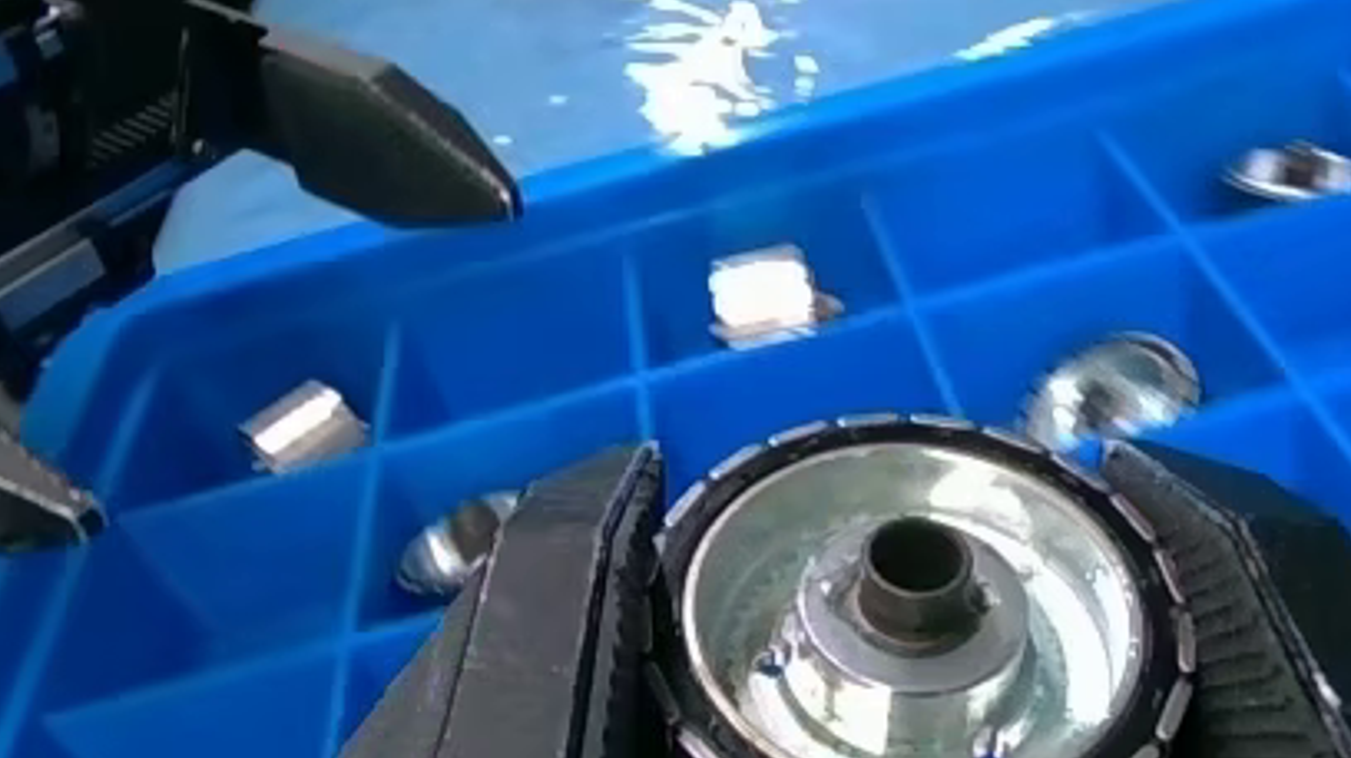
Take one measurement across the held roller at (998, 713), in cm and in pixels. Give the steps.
Physical size ≈ 3.1 cm
Edge pixels: (663, 713), (1183, 713)
Apparent size = 1183 − 663 = 520 px
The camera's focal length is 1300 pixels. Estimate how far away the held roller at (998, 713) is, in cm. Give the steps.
Distance = focal length × physical size ÷ apparent size = 1300 × 3.1 ÷ 520 = 7.8 cm
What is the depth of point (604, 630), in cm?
7.5
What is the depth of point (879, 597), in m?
0.08
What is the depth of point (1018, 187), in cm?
27.1
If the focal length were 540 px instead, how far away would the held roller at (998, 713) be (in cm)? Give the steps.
Distance = focal length × physical size ÷ apparent size = 540 × 3.1 ÷ 520 = 3.2 cm
